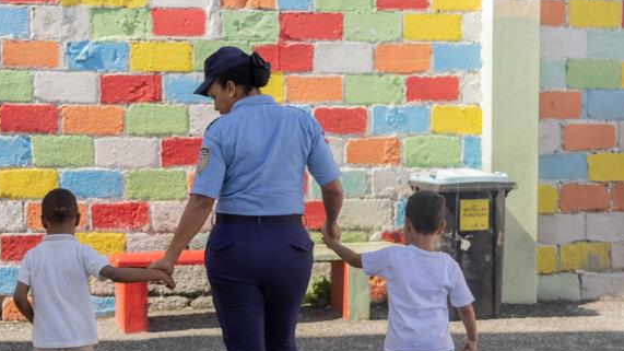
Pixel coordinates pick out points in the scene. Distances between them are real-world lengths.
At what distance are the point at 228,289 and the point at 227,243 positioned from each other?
20 centimetres

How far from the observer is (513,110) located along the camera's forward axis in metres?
10.2

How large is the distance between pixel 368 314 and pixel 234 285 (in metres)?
4.44

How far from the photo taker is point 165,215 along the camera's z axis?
31.9ft

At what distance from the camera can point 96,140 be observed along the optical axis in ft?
31.4

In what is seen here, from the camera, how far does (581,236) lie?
10.6 metres

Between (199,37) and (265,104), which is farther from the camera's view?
(199,37)

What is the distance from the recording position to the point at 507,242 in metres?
10.3

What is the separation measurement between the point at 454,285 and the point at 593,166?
551 cm

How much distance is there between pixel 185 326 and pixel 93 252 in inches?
157

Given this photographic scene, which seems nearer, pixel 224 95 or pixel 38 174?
pixel 224 95

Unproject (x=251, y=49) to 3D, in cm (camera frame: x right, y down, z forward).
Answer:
(-47, -98, 985)

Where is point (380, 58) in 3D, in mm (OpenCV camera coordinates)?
(544, -925, 10081)

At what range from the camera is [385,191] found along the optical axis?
10.1 meters

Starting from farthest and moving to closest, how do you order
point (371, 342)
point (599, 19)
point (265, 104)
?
1. point (599, 19)
2. point (371, 342)
3. point (265, 104)

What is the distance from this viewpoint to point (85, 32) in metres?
9.54

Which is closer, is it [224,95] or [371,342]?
[224,95]

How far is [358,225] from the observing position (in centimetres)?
1014

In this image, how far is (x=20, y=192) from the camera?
946 cm

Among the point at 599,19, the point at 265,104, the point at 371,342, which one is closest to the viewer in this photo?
the point at 265,104

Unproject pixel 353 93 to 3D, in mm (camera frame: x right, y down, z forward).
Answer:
(327, -646, 10032)

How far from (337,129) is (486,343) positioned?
2.21 m

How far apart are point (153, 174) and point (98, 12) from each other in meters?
1.29
